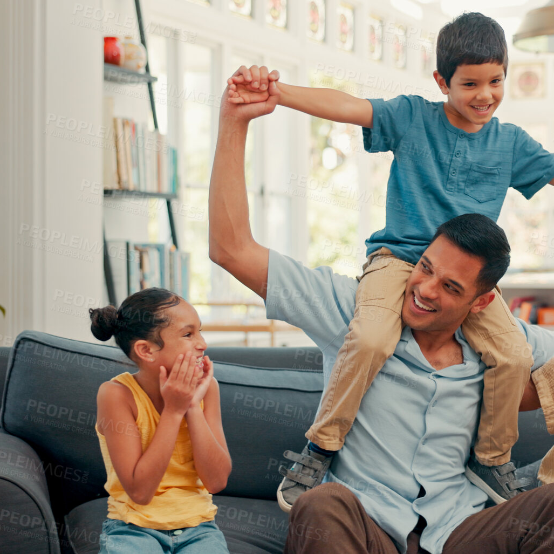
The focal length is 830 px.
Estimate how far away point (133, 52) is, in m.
3.578
